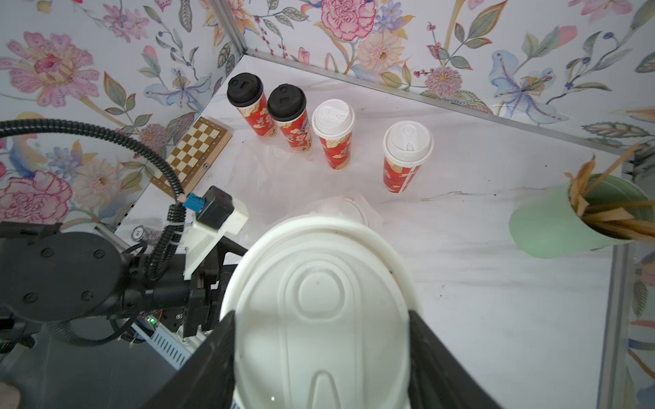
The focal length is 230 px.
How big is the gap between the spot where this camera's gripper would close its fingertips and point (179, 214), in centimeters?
19.5

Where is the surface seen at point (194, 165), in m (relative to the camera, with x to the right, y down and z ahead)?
(-0.365, -0.084, 0.668)

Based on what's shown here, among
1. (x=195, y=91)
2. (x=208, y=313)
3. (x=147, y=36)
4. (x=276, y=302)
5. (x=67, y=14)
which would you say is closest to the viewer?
(x=276, y=302)

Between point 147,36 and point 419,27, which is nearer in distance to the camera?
point 419,27

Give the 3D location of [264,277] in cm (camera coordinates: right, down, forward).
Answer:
(-2.1, 2.9, 8.8)

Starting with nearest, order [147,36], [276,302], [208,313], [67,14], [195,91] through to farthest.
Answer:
[276,302]
[208,313]
[67,14]
[147,36]
[195,91]

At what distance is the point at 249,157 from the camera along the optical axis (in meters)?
0.640

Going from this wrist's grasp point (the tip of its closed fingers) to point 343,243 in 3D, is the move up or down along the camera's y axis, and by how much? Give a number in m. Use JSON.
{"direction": "up", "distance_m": 0.033}

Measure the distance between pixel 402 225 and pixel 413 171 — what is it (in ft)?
0.460

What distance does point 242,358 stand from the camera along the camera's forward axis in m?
0.073

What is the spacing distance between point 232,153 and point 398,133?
491 millimetres

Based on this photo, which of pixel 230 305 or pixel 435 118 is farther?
pixel 435 118

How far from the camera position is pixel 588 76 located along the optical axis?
1.539ft

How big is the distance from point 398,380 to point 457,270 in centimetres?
51.2

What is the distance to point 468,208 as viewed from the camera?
529 millimetres

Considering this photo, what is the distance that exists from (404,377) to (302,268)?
44 millimetres

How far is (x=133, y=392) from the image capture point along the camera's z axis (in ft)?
1.649

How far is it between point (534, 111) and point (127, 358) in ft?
3.712

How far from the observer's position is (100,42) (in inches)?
21.70

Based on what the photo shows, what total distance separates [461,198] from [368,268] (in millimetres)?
551

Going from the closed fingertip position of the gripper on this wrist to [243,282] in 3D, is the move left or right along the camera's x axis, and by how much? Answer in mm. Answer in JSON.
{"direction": "left", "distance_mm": 31}

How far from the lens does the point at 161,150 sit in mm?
779

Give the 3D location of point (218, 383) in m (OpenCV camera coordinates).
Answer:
(-0.027, 0.047, 0.061)

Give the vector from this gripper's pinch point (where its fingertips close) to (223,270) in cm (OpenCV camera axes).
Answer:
(-11.3, 3.0, 17.2)

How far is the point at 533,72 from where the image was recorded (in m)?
0.512

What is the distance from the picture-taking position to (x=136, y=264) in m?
0.237

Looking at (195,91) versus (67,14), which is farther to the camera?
(195,91)
